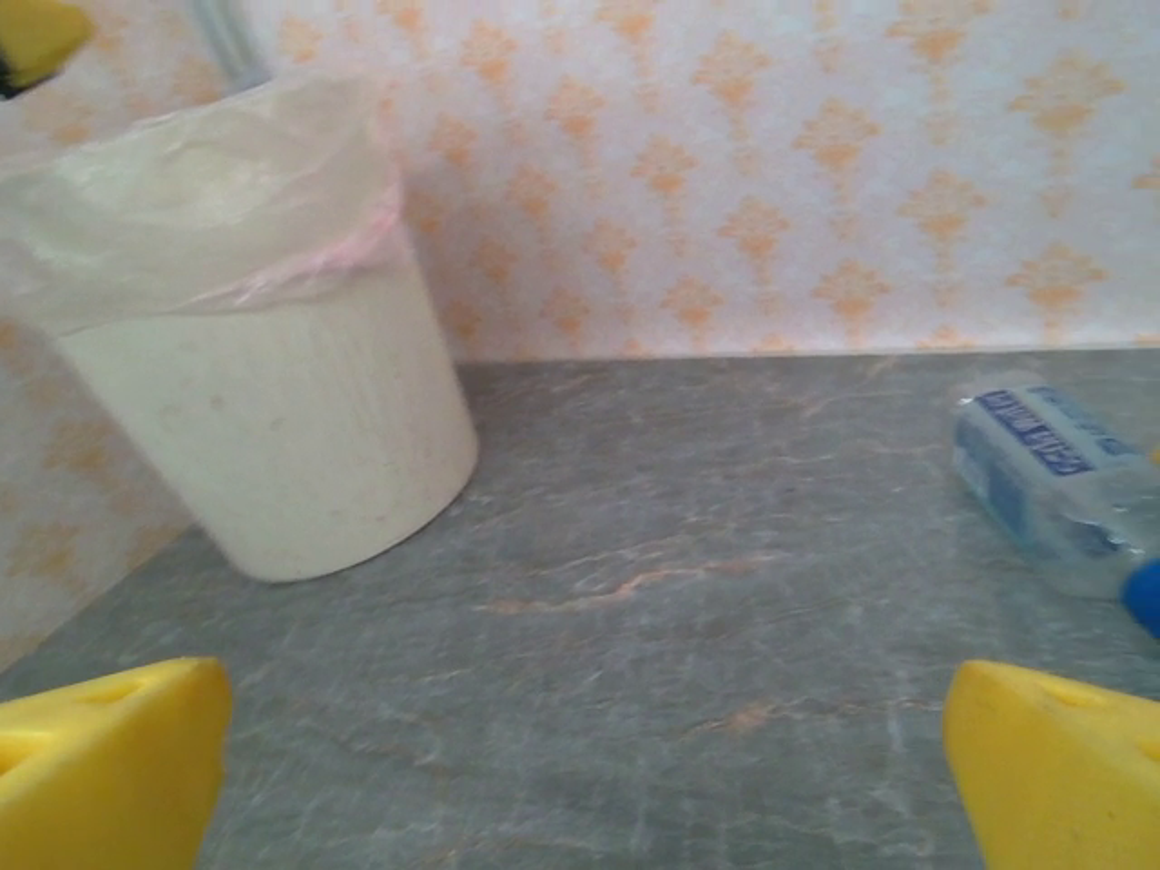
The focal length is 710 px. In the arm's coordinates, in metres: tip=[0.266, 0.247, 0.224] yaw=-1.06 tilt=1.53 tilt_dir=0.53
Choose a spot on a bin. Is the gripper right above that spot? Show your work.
Bin: at (211, 258)
Where the gripper would land: below the image
Offset right in the image ~ -0.204 m
Offset up in the image ~ 0.315 m
Image right, in the arm's axes = (cos(yaw), sin(yaw)) = (cos(-1.06), sin(-1.06)) = (0.489, -0.872)
Image up, in the arm's axes = (-sin(yaw), cos(yaw)) = (0.872, 0.489)
Move = offset right * image right + offset up * image up = -0.204 * (0.489, -0.872) + 0.315 * (0.872, 0.489) = (0.175, 0.332) m
Target = tip + move = (0.266, 0.247) + (0.175, 0.332) = (0.441, 0.579) m
Length of the move = sqrt(0.175**2 + 0.332**2) = 0.375 m
Lined up (within 0.02 m)? 0.375 >= 0.02, so no
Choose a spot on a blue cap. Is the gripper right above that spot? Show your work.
Blue cap: at (1133, 593)
Where the gripper would land: below the image
Offset right in the image ~ 0.173 m
Offset up in the image ~ 0.152 m
Image right, in the arm's axes = (cos(yaw), sin(yaw)) = (cos(-1.06), sin(-1.06)) = (0.489, -0.872)
Image up, in the arm's axes = (-sin(yaw), cos(yaw)) = (0.872, 0.489)
Move = offset right * image right + offset up * image up = 0.173 * (0.489, -0.872) + 0.152 * (0.872, 0.489) = (0.217, -0.077) m
Target = tip + move = (0.266, 0.247) + (0.217, -0.077) = (0.483, 0.170) m
Length of the move = sqrt(0.217**2 + (-0.077)**2) = 0.230 m
Lined up (within 0.02 m)? 0.230 >= 0.02, so no
